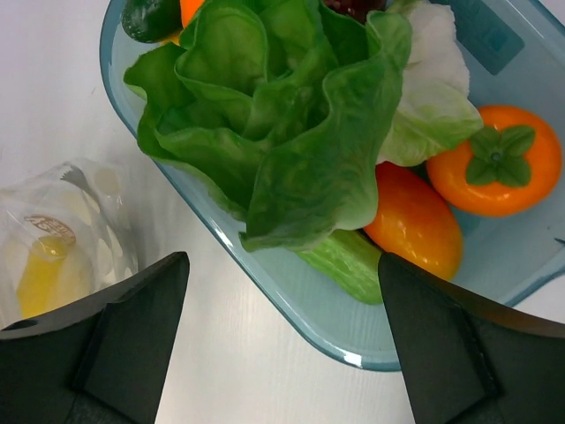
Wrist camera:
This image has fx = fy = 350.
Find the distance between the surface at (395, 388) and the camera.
32.2 cm
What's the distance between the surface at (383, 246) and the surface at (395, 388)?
15.2 cm
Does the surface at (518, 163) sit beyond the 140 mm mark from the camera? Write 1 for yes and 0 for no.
1
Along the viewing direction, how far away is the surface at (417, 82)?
20.9 cm
